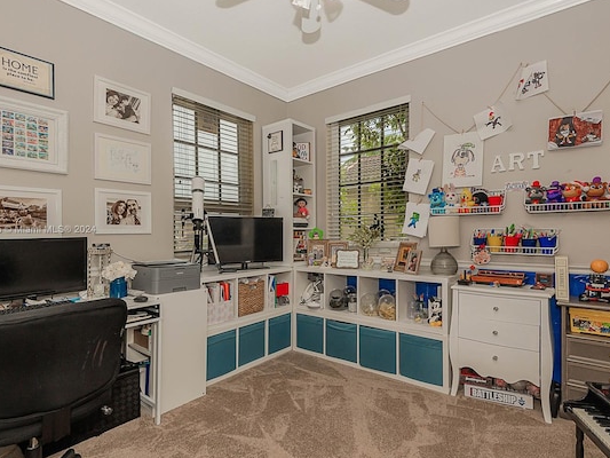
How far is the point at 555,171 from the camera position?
7.98ft

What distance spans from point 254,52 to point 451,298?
2.61 m

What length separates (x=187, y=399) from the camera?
7.96 feet

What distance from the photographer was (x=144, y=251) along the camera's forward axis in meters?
2.77

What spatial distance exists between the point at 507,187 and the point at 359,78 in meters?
1.71

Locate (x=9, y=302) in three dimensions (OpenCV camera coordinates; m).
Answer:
(-1.67, 0.42, 2.07)

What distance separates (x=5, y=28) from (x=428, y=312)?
3322mm

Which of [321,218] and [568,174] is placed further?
[321,218]

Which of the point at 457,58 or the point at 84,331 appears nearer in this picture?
the point at 84,331

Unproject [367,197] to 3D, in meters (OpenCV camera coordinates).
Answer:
(0.61, -0.31, 3.44)

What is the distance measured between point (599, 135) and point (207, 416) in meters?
3.09

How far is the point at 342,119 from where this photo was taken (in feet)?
11.8

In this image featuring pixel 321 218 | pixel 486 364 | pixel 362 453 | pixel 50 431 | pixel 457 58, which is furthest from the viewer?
pixel 321 218

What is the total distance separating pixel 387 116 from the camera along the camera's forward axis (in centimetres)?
332

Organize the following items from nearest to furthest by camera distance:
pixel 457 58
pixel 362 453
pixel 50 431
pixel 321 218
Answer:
pixel 50 431, pixel 362 453, pixel 457 58, pixel 321 218

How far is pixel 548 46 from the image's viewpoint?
247 cm

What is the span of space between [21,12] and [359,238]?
2798mm

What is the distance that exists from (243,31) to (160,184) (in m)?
1.38

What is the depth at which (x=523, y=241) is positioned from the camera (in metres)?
2.50

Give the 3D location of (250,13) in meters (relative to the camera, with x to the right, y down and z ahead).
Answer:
(-0.39, -1.56, 2.59)

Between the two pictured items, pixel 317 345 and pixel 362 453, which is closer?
pixel 362 453

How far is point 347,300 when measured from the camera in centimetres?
324

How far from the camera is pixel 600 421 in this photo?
4.70 ft
